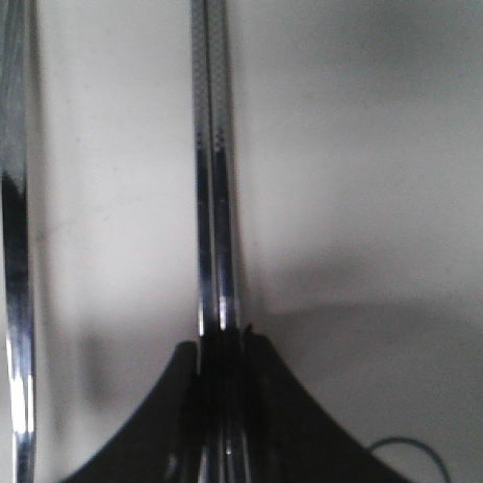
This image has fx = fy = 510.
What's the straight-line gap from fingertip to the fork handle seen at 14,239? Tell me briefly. roughly 2.5 inches
